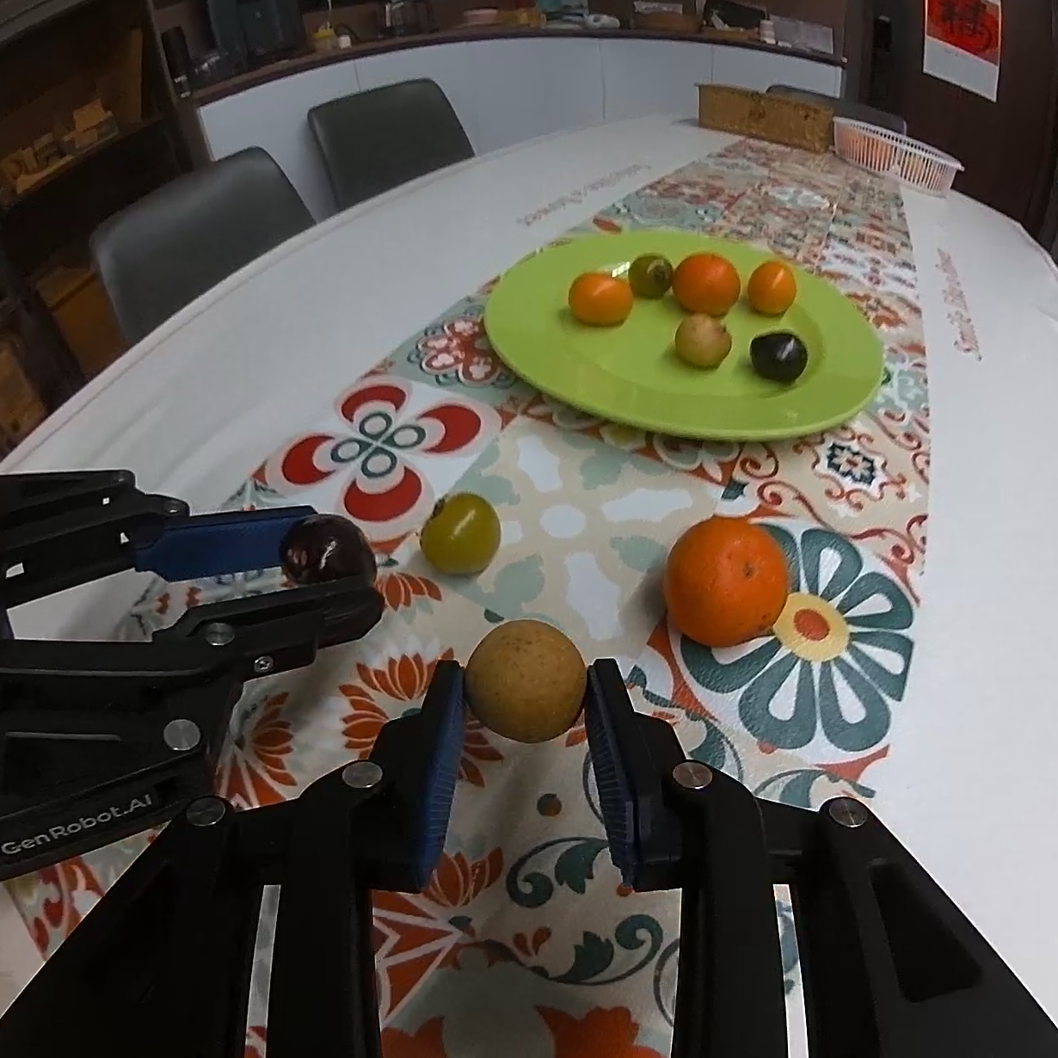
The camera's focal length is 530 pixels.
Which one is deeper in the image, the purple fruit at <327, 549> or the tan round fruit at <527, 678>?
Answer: purple fruit
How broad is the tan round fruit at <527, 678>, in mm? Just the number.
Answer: 26
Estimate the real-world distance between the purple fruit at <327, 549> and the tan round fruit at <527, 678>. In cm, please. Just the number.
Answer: 6.3
